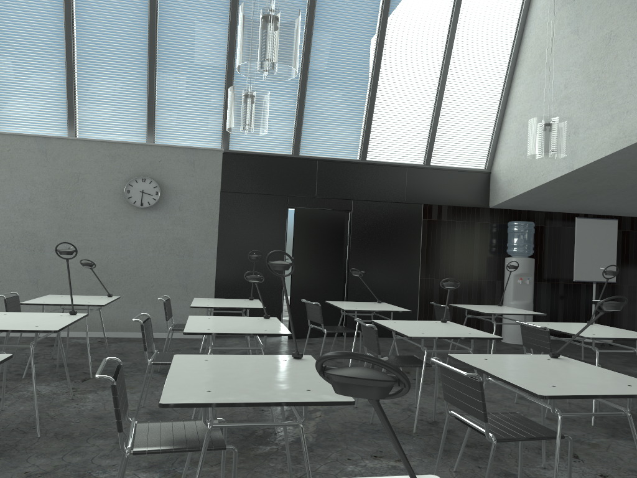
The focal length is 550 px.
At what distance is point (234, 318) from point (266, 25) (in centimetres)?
220

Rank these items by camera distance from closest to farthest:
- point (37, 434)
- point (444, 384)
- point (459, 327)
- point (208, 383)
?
1. point (208, 383)
2. point (444, 384)
3. point (37, 434)
4. point (459, 327)

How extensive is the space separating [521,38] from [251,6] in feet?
19.4

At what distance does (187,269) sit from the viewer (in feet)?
23.9

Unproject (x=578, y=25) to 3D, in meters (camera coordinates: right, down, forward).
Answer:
(3.12, -2.56, 6.62)

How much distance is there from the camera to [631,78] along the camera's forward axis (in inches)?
224

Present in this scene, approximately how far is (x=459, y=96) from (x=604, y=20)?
220 centimetres

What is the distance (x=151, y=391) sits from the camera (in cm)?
455

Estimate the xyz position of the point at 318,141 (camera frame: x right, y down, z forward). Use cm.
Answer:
(0, -138, 785)

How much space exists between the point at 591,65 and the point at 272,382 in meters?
5.83

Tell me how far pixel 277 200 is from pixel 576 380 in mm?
5620

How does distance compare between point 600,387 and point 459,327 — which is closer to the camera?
point 600,387

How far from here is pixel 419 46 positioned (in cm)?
763

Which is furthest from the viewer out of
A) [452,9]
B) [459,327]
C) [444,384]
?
[452,9]

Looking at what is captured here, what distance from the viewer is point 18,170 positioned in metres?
6.90

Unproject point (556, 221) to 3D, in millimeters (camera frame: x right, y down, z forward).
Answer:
(3702, -266, 8584)

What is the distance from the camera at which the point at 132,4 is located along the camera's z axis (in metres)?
6.93

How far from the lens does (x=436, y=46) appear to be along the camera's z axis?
7.72 meters

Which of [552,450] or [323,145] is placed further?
[323,145]

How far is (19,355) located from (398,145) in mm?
5484

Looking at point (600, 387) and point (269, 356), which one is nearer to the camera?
point (600, 387)

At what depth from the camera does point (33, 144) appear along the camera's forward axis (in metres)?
6.95

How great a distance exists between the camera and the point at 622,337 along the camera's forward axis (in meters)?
4.13
